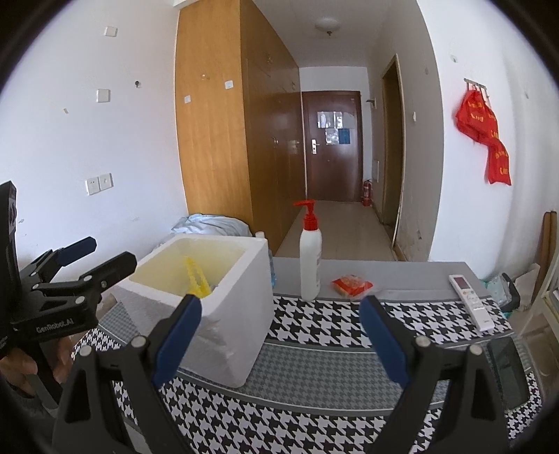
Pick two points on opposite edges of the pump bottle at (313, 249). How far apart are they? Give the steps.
True span ≈ 4.1 cm
Opposite edges: (299, 251), (321, 249)
Span in pixels = √((321 - 299)² + (251 - 249)²) = 22 px
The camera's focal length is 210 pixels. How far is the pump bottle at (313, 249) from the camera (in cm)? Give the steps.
Depth = focal length × true span / span in pixels = 210 × 4.1 / 22 = 39.1 cm
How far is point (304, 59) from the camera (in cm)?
253.4
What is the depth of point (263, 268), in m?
0.31
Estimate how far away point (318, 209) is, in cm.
340.5
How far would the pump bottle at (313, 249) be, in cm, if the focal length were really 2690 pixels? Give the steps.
Depth = focal length × true span / span in pixels = 2690 × 4.1 / 22 = 501.3 cm
